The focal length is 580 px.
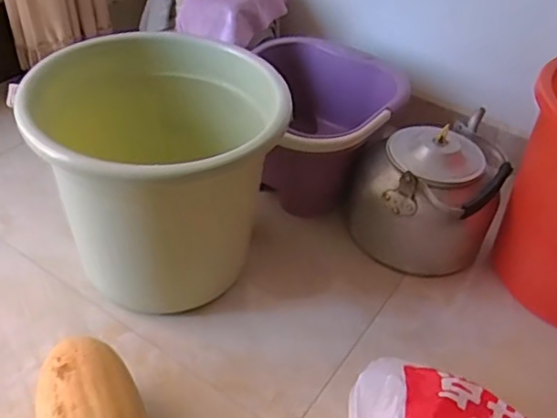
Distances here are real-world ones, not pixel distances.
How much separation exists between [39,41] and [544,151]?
3.329ft

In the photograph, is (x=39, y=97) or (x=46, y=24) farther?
(x=46, y=24)

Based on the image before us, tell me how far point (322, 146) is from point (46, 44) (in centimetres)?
68.9

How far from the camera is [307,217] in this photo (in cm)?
106.3

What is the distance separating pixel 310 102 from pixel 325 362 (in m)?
0.617

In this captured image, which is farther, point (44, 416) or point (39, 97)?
point (39, 97)

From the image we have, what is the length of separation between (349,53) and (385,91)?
0.154 meters

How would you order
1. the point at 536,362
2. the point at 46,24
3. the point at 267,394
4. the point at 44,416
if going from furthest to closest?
the point at 46,24
the point at 536,362
the point at 267,394
the point at 44,416

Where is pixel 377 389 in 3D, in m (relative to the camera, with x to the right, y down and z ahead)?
(0.123, 0.225, 0.718)

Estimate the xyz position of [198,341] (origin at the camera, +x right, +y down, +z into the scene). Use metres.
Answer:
(-0.117, 0.194, 0.842)

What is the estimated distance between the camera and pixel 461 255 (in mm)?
969

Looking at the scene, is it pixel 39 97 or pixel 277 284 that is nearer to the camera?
pixel 39 97

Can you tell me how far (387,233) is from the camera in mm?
960

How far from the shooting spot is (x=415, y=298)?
0.958m

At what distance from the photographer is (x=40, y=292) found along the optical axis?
908 mm

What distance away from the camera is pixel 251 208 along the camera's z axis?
34.66 inches

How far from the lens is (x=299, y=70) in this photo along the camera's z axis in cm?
124.2

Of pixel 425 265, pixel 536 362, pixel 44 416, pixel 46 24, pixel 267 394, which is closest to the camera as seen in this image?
pixel 44 416

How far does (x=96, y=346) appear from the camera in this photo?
701 millimetres

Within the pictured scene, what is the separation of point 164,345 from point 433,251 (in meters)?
0.453

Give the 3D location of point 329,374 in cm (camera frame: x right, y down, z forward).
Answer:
(7.3, 23.8, 82.8)

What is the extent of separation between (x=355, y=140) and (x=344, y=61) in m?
0.261

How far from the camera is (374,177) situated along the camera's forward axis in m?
0.984
